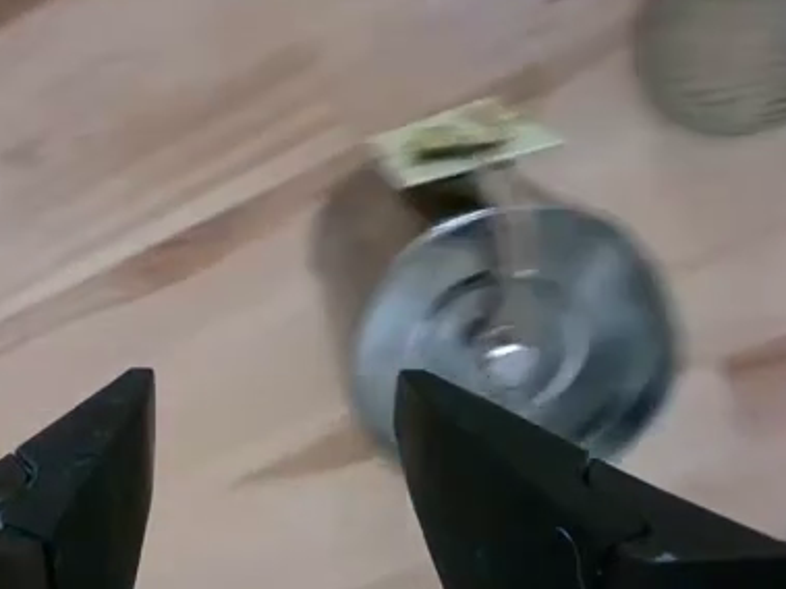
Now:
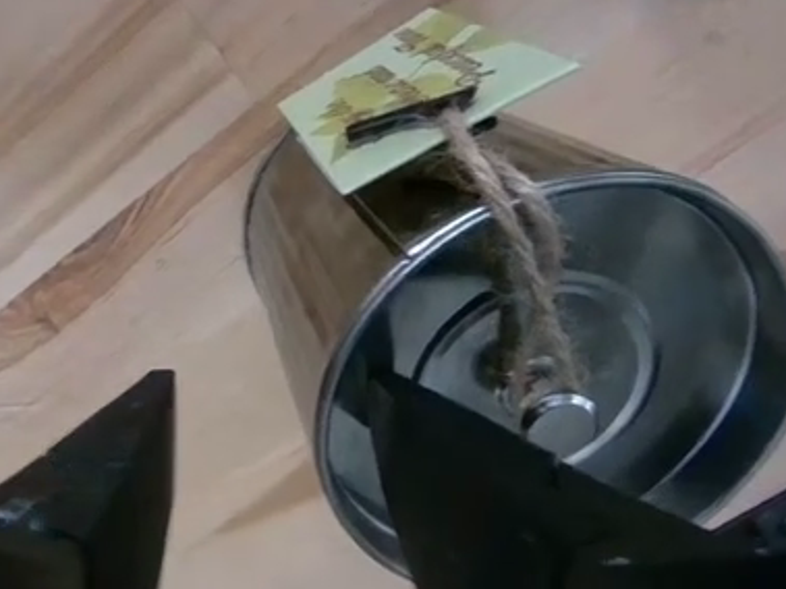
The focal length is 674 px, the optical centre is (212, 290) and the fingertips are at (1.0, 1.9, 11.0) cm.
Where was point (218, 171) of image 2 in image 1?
[313, 192]
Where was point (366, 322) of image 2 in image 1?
[396, 271]
